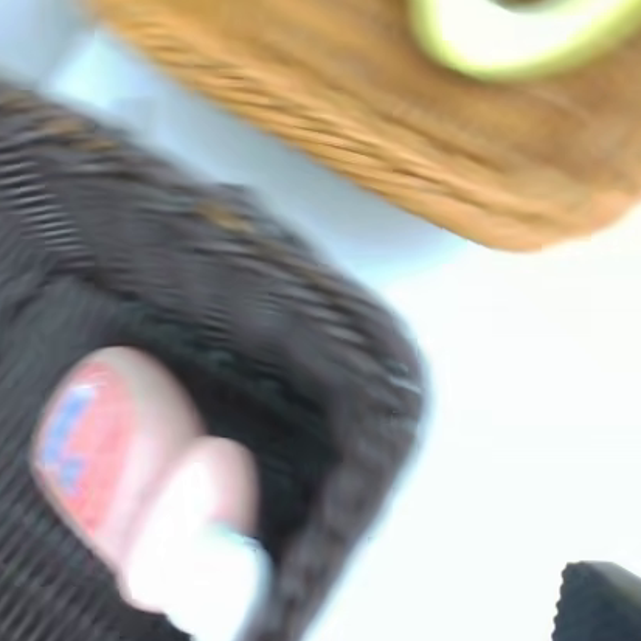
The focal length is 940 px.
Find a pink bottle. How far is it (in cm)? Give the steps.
Location: (157, 494)
Endpoints: (103, 558), (222, 439)
Apparent size = √((222 - 103)² + (558 - 439)²) = 168 px
Actual size ≈ 5.1 cm
Depth = focal length · actual size / apparent size = 940 · 5.1 / 168 = 28.5 cm
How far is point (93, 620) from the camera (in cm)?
34.7
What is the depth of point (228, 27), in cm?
31.9
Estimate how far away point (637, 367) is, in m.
0.316
